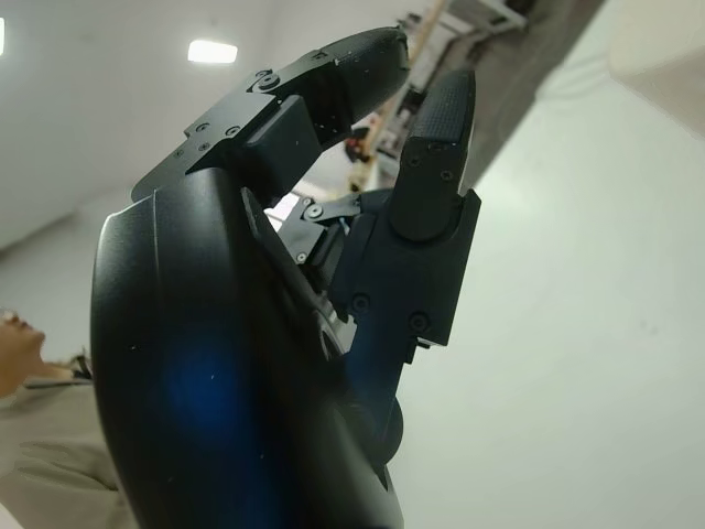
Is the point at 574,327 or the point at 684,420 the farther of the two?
the point at 574,327

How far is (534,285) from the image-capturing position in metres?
0.39

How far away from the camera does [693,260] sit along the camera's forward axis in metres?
0.23

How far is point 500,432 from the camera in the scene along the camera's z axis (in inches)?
13.51

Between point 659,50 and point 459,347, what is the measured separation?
1.341 ft

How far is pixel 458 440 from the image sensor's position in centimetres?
39.7

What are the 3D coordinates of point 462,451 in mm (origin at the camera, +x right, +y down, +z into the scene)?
(139, 229, 382)

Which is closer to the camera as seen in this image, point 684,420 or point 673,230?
point 684,420

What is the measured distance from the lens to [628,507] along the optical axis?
0.21 meters

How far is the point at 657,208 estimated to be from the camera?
281 millimetres

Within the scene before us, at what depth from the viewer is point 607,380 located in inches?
10.32

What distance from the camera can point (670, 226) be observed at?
0.863 ft

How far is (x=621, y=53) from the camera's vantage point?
0.502 feet

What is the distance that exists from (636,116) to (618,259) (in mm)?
174

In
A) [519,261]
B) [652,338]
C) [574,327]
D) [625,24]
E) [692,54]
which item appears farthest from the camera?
[519,261]

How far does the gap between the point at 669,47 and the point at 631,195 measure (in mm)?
239

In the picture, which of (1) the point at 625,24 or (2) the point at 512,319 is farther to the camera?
(2) the point at 512,319

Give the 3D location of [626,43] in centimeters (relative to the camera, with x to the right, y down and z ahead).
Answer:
(13.6, -10.2, 15.2)

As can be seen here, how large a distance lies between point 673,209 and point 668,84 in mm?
194

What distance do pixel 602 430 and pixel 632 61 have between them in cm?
25.7

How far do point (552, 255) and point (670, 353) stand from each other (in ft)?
0.56

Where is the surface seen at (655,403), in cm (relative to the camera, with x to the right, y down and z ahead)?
(21.7, 10.3, 22.2)

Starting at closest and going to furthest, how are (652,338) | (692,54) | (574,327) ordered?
1. (692,54)
2. (652,338)
3. (574,327)
